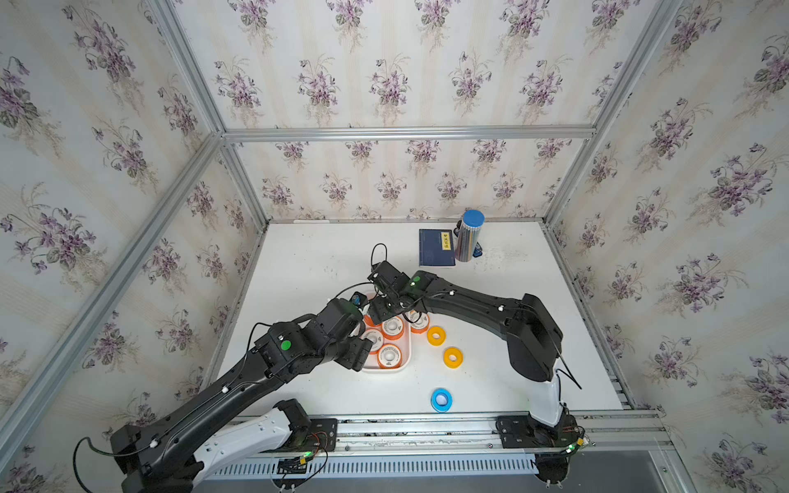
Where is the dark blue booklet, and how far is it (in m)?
(436, 246), 1.140 m
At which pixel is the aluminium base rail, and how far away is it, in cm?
(370, 445), 73.7 cm
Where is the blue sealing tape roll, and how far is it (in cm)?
(441, 400), 80.0 cm
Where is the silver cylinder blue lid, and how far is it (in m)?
(469, 239), 1.009 m
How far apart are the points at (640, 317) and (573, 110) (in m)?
0.654
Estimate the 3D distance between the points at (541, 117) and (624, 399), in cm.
86.0
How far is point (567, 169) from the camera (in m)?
1.095
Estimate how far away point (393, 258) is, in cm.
111.6
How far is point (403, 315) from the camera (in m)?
0.765
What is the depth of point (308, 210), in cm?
123.2
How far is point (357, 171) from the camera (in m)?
1.106
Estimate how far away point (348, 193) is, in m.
1.177
